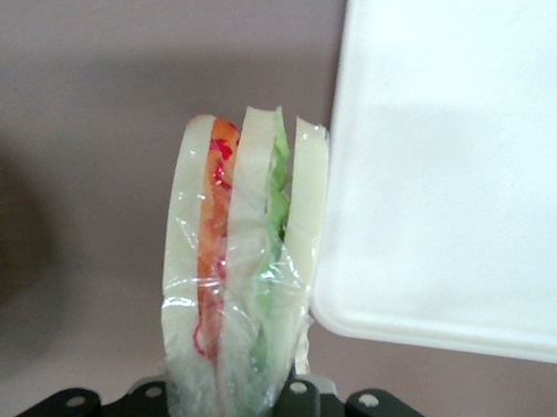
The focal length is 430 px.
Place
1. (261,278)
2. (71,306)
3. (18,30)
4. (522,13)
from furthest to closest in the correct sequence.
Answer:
(71,306) > (18,30) > (522,13) > (261,278)

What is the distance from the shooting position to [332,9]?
0.239m

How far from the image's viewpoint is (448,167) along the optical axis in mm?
264

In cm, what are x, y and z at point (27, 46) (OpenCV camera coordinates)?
(-15.4, -10.0, 26.9)

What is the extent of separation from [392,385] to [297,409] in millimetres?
279

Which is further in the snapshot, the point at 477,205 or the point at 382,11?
the point at 477,205

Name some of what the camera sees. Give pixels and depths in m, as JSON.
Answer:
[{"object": "cream tray", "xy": [492, 143], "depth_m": 0.255}, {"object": "sandwich", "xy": [243, 264], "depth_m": 0.122}]

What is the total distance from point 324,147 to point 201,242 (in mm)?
49

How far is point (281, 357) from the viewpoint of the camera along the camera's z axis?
114 mm

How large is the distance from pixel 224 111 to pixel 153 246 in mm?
116

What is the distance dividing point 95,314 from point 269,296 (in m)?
0.280

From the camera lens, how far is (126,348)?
0.362 metres

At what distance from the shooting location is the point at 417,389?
344 millimetres

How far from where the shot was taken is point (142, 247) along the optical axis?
0.319 metres

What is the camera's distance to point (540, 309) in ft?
0.976

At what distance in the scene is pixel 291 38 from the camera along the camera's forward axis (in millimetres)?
248

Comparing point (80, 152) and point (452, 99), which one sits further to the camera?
point (80, 152)

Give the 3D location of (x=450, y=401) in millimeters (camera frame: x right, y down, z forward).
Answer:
(142, 159, 345)
